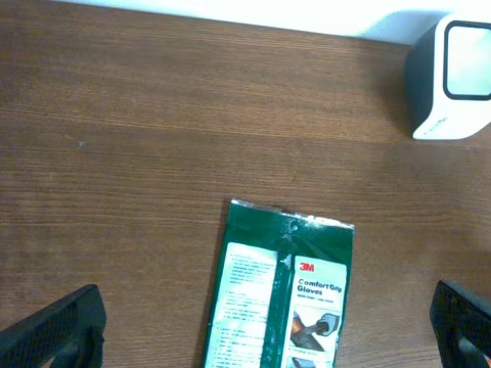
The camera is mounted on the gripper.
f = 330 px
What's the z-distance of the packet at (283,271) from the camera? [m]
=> 0.34
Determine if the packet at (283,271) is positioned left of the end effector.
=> nope
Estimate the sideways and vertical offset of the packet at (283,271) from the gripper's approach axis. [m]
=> right: 0.01 and down: 0.16
